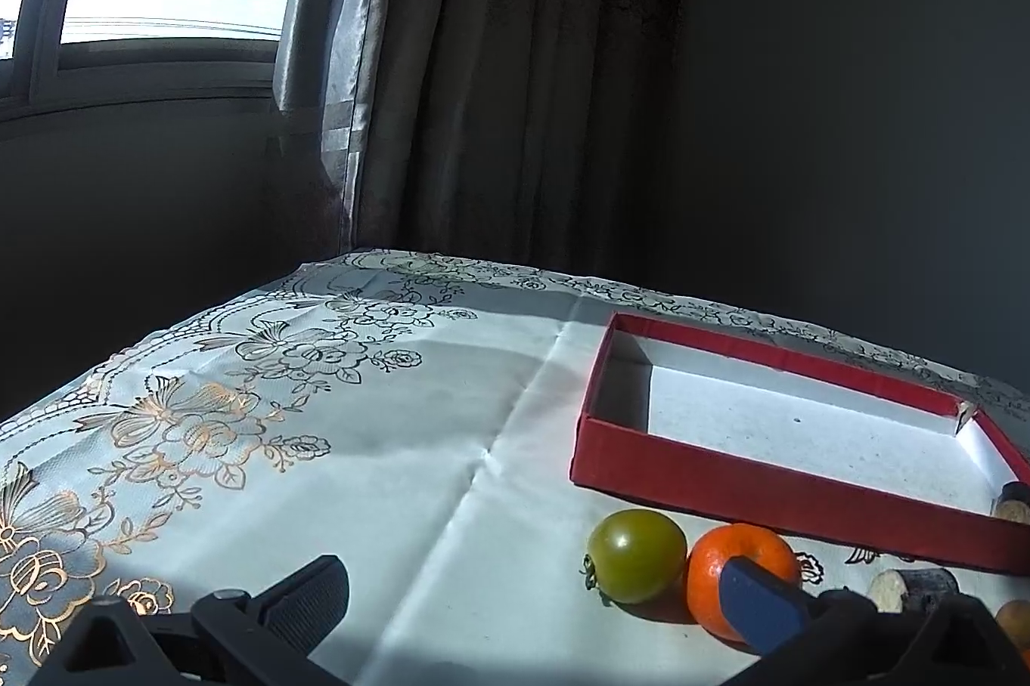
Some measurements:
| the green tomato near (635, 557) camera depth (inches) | 7 |
